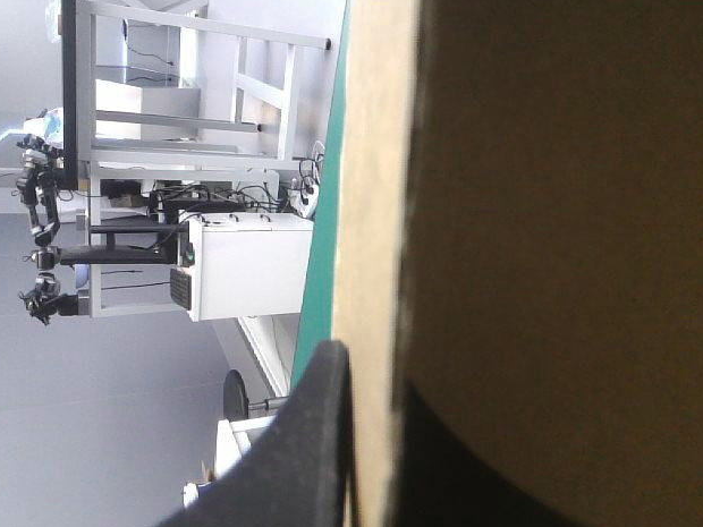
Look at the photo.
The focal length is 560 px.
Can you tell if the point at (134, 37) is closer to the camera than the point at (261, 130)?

no

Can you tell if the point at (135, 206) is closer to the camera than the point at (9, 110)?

yes

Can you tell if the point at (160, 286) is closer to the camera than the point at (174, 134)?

yes

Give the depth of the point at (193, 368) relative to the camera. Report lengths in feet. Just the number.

11

